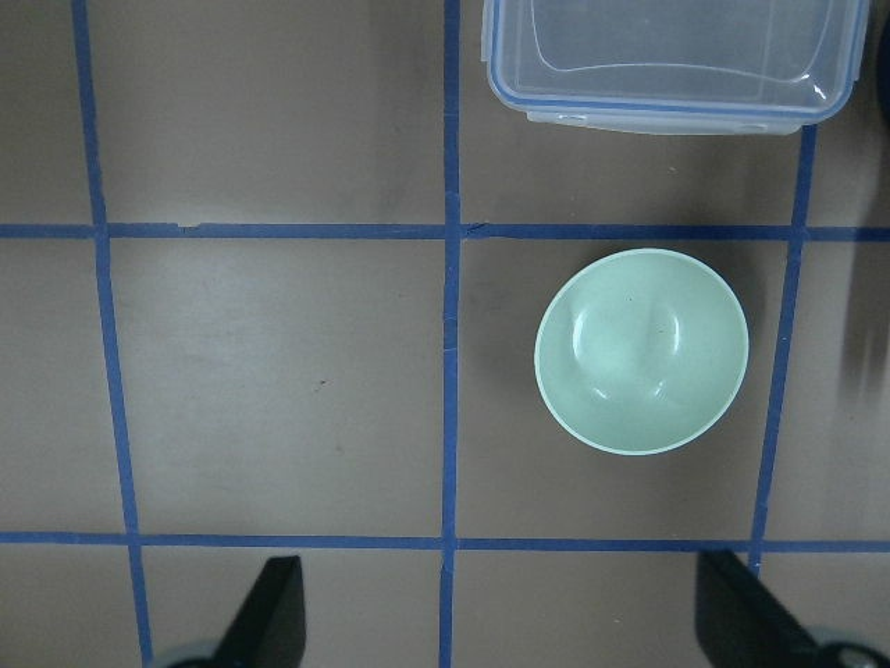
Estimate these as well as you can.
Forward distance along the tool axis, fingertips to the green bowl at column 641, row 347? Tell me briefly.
Something like 30.1 cm.
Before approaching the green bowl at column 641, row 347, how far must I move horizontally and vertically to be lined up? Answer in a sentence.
12.4 cm to the right and 1.5 cm up should do it.
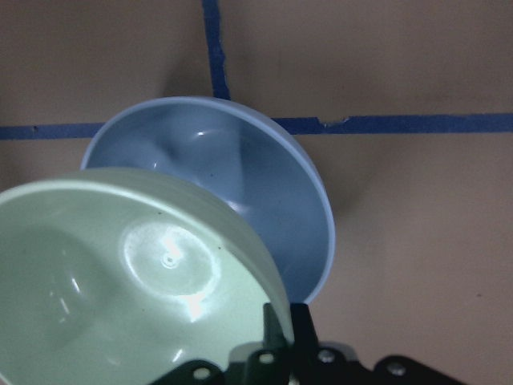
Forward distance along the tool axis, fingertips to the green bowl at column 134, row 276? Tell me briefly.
Something like 3.2 cm.
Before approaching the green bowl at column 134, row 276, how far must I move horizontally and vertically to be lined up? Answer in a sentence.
7.5 cm to the left and 1.1 cm up should do it.
